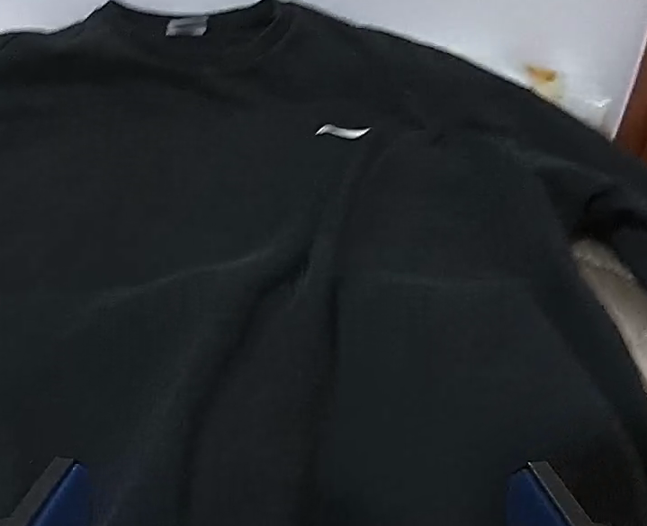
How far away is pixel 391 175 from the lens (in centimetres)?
42.2

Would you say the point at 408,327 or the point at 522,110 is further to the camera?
the point at 522,110

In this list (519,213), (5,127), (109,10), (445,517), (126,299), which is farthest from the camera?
(109,10)

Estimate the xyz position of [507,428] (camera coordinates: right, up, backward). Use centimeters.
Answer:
(8.5, -7.5, -23.9)

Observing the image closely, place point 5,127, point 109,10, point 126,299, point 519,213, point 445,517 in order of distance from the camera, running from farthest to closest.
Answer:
point 109,10
point 5,127
point 519,213
point 126,299
point 445,517

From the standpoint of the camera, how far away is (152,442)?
0.689ft

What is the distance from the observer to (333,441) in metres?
0.23

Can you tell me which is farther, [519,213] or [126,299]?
[519,213]

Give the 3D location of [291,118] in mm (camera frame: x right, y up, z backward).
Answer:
(-28, 128, -482)

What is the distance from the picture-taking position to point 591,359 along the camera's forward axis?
0.27 meters

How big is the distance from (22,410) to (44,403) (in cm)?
1.1

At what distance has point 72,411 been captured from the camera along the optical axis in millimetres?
220

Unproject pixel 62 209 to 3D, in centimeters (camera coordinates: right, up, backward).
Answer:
(-17.7, 3.9, -35.0)

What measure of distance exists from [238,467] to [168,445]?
30mm

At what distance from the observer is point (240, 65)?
1.616 ft

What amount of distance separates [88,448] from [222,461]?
0.06m

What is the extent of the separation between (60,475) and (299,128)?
406 millimetres

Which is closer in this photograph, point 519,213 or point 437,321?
point 437,321

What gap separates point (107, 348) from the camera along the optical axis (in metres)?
0.25

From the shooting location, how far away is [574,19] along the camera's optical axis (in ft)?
1.89

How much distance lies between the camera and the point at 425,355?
269 millimetres

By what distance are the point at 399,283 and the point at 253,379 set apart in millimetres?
111

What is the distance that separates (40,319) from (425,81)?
39.7 cm
